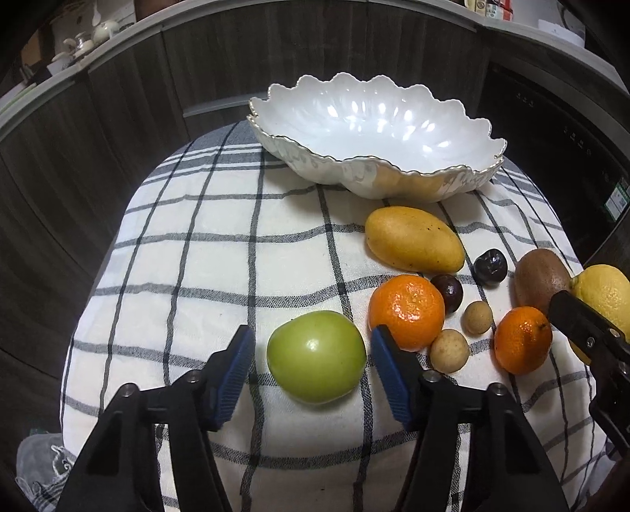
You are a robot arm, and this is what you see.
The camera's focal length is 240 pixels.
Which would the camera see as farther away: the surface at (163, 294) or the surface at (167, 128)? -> The surface at (167, 128).
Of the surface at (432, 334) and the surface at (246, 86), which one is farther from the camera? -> The surface at (246, 86).
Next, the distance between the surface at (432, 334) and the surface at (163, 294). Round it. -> Approximately 19 cm.
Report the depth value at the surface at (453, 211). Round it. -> Approximately 21 cm.
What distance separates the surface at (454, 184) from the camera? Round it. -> Approximately 15 cm.
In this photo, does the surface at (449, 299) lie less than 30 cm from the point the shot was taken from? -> Yep.
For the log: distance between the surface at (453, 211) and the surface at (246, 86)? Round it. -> Approximately 69 cm.
